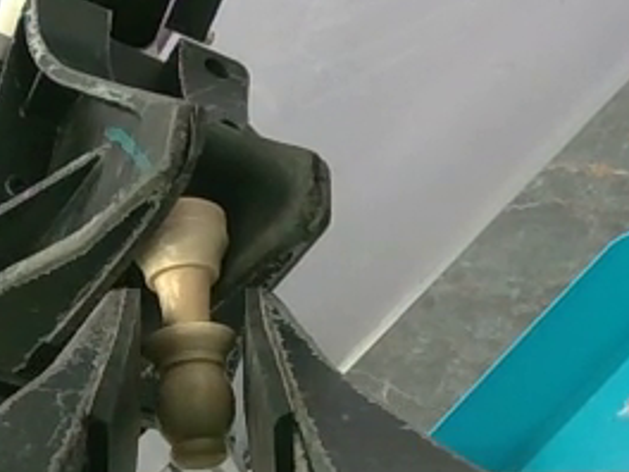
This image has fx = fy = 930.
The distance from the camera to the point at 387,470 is 3.3 inches.
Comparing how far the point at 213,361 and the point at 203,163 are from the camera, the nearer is the point at 213,361.
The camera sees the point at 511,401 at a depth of 20.4 inches.
